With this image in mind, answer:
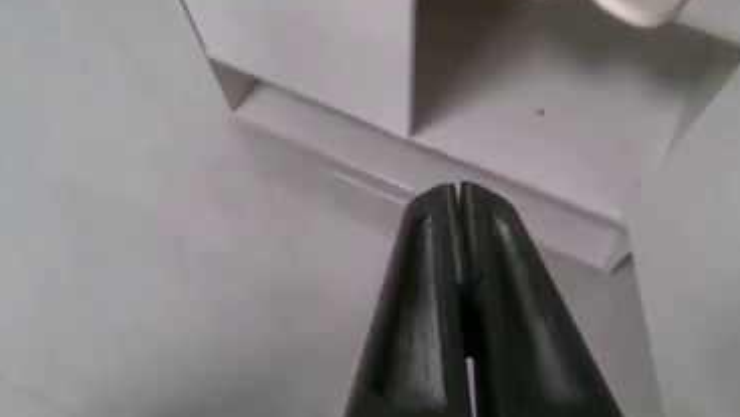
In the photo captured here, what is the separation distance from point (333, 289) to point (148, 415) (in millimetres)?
270

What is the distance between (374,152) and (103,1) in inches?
19.69

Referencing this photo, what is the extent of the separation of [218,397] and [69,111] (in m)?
0.471

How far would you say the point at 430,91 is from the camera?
30.68 inches

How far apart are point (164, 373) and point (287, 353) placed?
155mm

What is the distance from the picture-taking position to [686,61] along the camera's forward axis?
757 mm

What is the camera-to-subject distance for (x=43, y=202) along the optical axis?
0.914 metres

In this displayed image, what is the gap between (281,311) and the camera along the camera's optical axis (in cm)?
82.8

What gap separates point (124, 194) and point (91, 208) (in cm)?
4.5

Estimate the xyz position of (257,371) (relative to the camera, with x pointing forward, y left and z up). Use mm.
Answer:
(804, 136, -199)

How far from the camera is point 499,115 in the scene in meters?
0.755

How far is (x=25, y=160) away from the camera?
94.5 centimetres

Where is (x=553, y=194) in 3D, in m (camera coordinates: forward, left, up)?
(0.717, -0.202, 0.015)

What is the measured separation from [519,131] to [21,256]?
65.5cm

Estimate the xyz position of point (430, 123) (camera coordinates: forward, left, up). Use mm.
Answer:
(761, -70, 96)

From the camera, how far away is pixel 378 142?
35.16 inches

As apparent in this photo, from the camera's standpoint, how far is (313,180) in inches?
34.67

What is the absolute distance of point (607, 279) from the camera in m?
0.816
